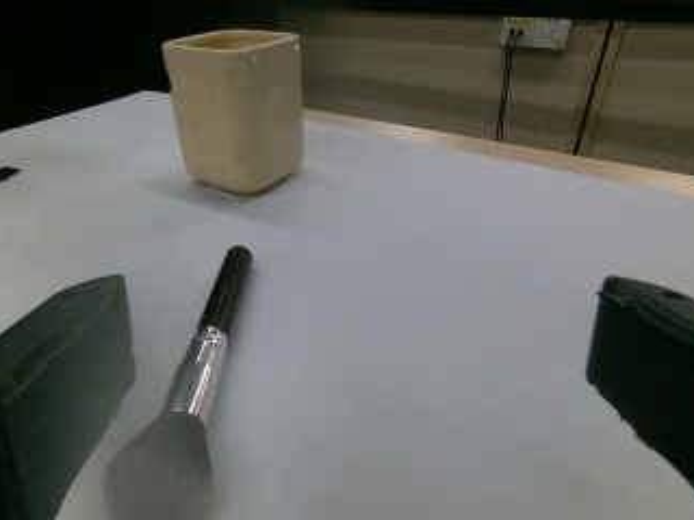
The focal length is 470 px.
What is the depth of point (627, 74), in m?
1.218
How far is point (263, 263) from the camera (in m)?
0.291
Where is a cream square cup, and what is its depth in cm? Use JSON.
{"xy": [230, 68], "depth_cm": 31.1}
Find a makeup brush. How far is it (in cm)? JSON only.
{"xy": [159, 471], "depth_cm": 15.9}
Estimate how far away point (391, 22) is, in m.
1.461
